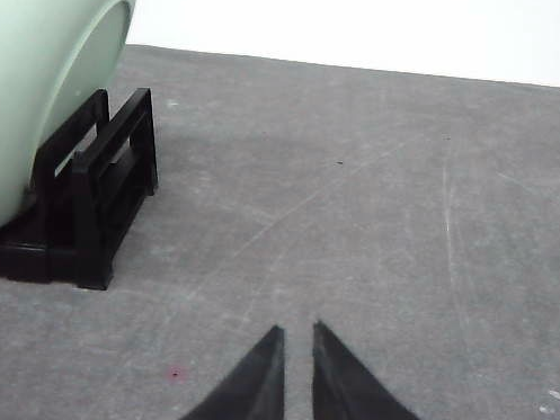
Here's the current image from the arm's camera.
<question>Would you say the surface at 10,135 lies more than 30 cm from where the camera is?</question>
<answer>no</answer>
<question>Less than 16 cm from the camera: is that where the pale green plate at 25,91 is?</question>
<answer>no</answer>
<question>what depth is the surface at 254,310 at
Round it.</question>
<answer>Looks like 29 cm.</answer>
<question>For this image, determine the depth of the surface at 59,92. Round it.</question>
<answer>It's 25 cm away.</answer>
